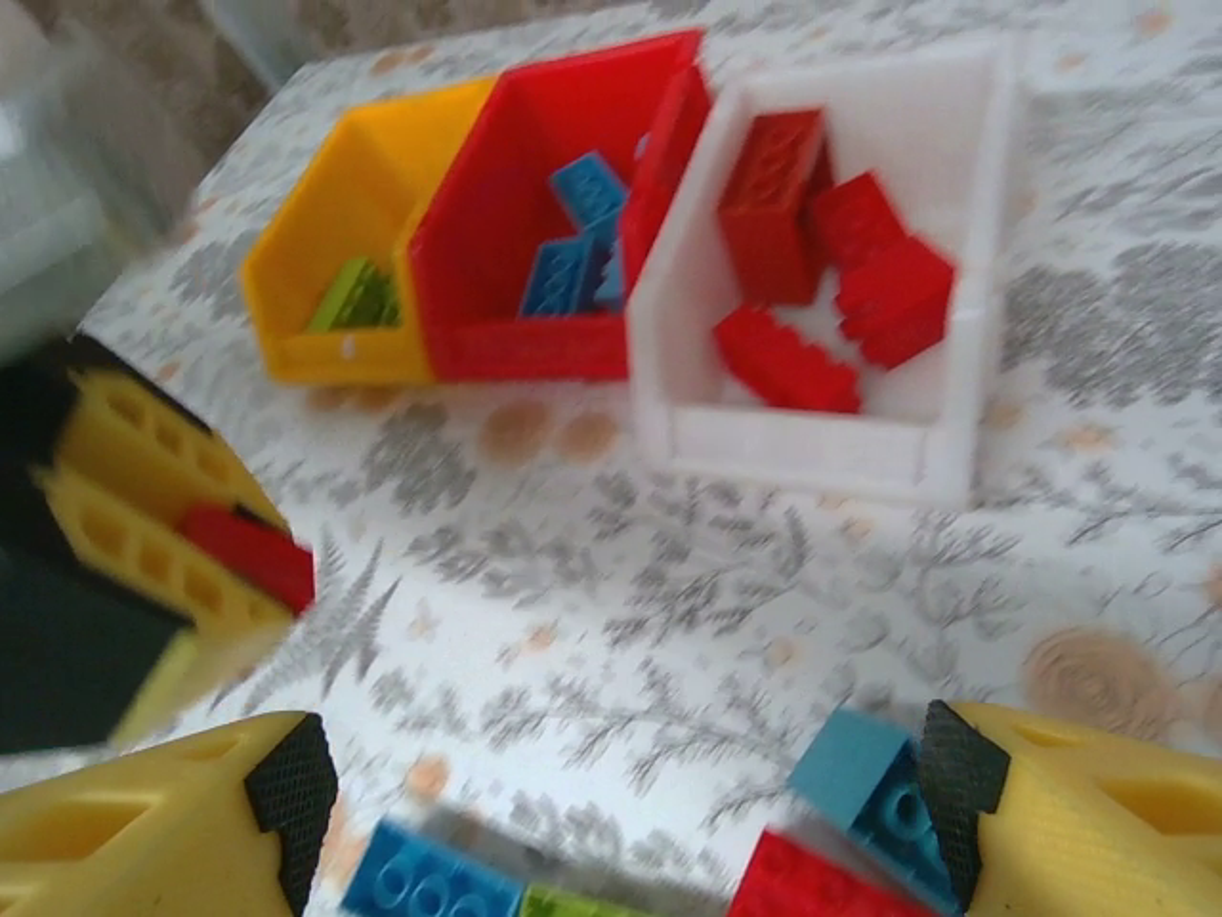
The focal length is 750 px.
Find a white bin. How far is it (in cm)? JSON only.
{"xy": [927, 115], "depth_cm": 30.2}
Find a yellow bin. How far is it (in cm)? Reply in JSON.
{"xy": [358, 205], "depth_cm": 46.8}
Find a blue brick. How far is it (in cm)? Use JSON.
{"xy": [409, 877], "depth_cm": 24.8}
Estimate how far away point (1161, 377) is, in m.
0.27
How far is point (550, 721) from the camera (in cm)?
28.4
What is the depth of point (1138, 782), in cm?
6.9
